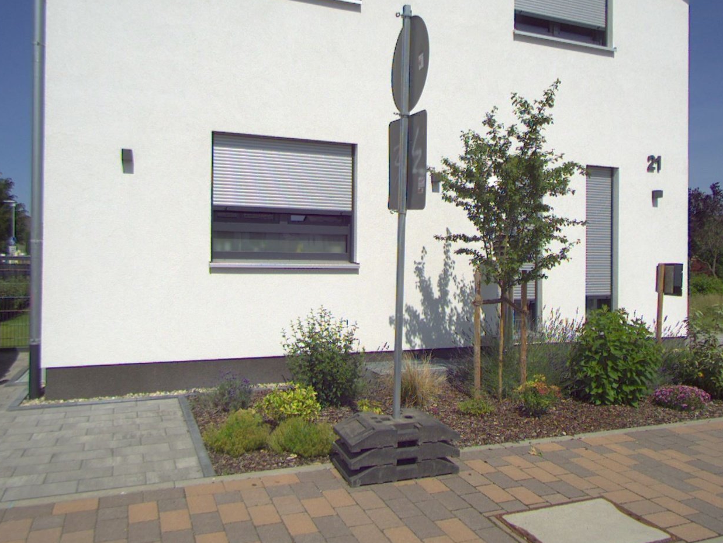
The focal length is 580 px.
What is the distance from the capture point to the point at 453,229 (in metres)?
7.30

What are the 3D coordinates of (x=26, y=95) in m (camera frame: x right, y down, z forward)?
(-3.34, -1.68, 5.65)

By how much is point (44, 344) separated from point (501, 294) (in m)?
5.07

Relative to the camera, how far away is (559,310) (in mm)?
7994

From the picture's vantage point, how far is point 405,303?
7063 mm

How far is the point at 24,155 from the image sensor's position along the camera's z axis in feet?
18.4

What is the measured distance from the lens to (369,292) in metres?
6.89

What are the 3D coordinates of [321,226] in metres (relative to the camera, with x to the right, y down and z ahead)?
(-0.47, -0.51, 6.81)

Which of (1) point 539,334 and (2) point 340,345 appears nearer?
(2) point 340,345

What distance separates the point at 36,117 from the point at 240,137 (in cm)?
199

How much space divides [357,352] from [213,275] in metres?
1.87

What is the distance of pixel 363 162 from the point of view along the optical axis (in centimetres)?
679

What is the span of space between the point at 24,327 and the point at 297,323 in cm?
276

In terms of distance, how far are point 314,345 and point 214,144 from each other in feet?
7.89

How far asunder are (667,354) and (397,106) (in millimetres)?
5006

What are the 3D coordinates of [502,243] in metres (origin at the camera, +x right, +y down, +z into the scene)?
(1.47, -0.28, 6.02)

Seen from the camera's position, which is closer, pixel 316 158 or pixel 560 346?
pixel 560 346

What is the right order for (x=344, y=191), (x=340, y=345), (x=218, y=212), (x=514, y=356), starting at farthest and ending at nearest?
(x=344, y=191)
(x=218, y=212)
(x=514, y=356)
(x=340, y=345)

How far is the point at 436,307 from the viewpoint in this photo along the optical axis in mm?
7240

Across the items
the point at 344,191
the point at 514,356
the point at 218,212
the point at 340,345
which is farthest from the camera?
the point at 344,191

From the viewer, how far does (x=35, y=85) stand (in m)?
5.55

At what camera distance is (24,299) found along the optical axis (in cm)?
562

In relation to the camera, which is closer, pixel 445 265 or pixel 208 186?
pixel 208 186
